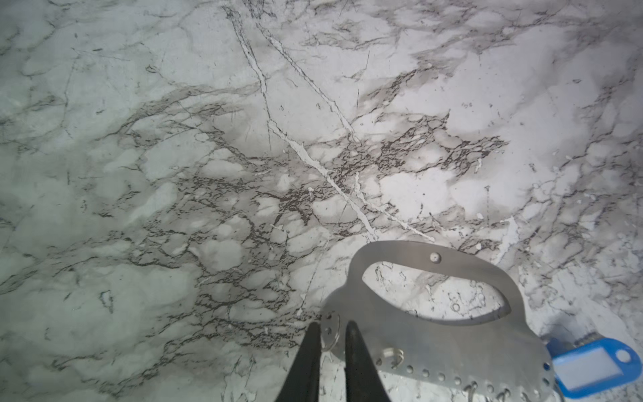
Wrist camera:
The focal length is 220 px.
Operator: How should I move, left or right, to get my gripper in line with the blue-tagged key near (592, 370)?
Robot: right
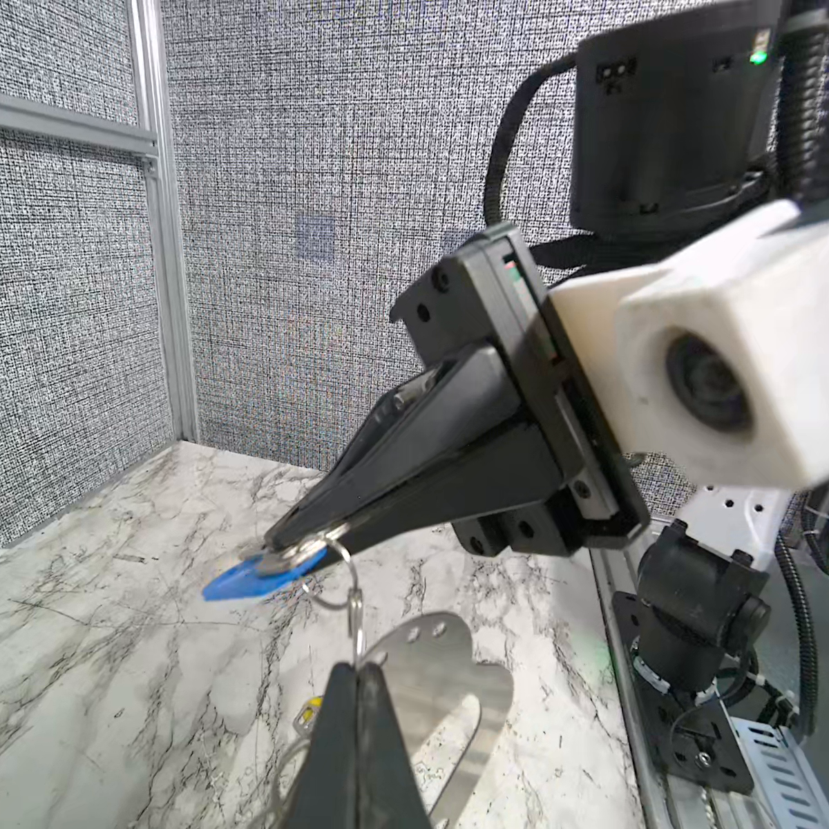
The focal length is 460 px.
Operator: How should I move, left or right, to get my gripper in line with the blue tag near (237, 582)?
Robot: left
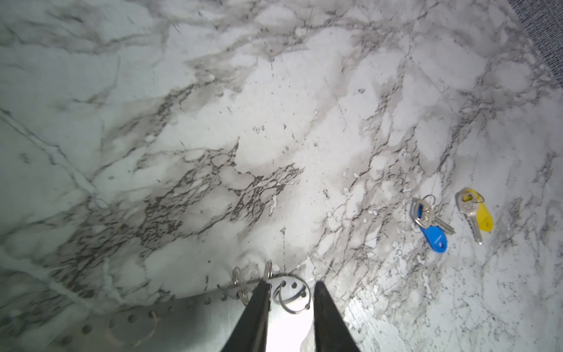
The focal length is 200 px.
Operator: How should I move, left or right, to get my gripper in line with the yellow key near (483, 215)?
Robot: right
